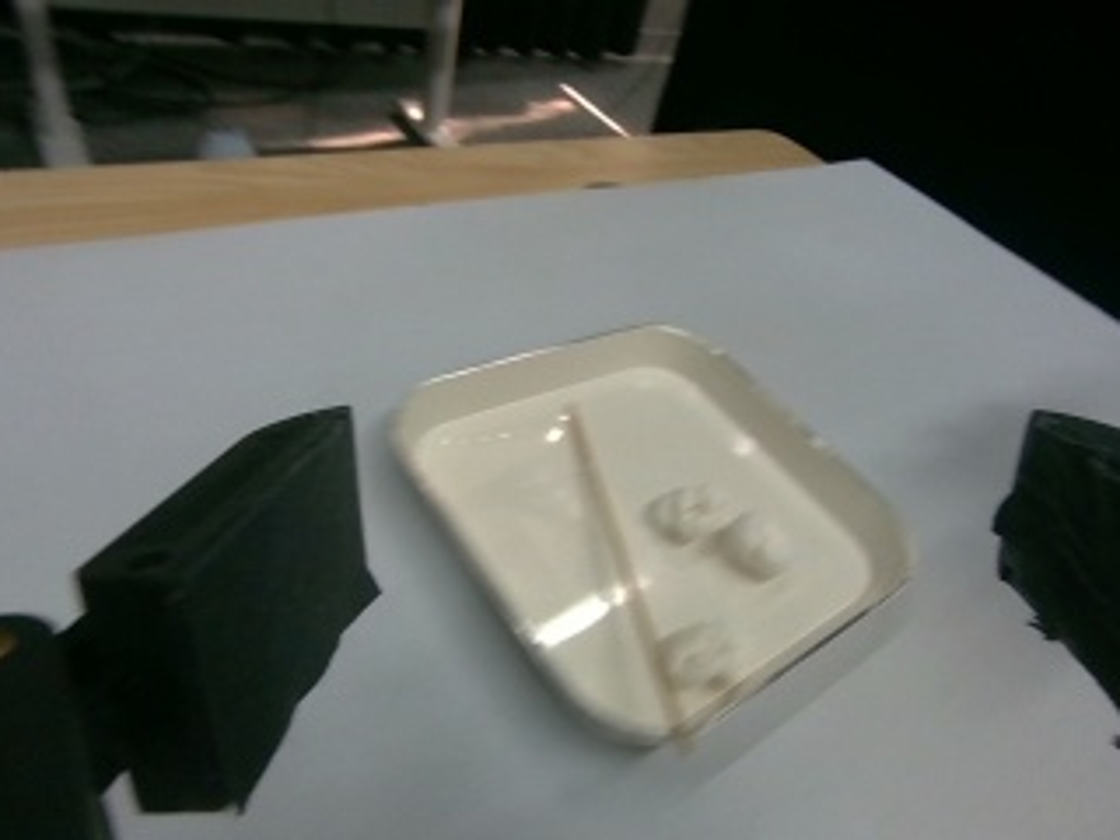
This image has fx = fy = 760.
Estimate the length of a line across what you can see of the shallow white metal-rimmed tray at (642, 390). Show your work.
True size ~ 14.6 cm
Opposite edges: (549, 352), (773, 673)
Size in the image = sqrt((773 - 549)**2 + (673 - 352)**2) = 391 px
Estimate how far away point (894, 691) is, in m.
0.248
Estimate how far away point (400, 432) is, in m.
0.252
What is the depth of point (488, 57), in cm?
205.3
